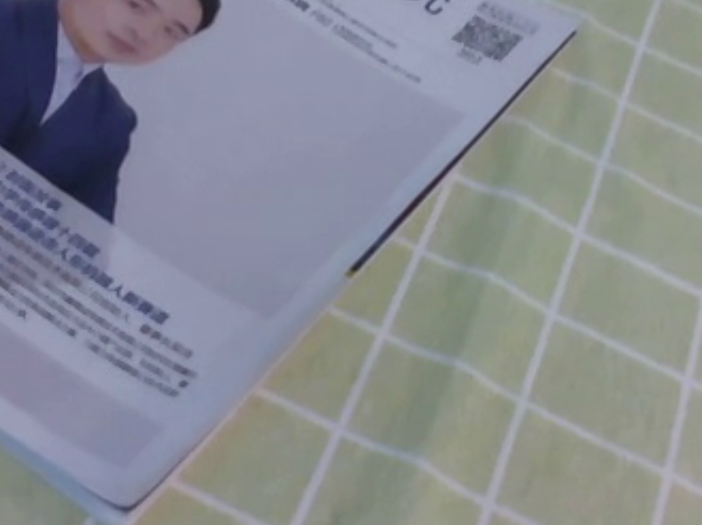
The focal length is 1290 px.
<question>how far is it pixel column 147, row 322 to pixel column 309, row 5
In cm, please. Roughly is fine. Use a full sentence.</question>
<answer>distance from pixel column 147, row 322 to pixel column 309, row 5 is roughly 16 centimetres</answer>
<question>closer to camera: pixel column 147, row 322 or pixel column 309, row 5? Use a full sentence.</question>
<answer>Between pixel column 147, row 322 and pixel column 309, row 5, the one closer to the camera is pixel column 147, row 322.</answer>
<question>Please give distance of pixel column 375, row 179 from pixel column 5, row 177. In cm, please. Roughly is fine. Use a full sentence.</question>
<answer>The Euclidean distance from pixel column 375, row 179 to pixel column 5, row 177 measures 12 centimetres.</answer>
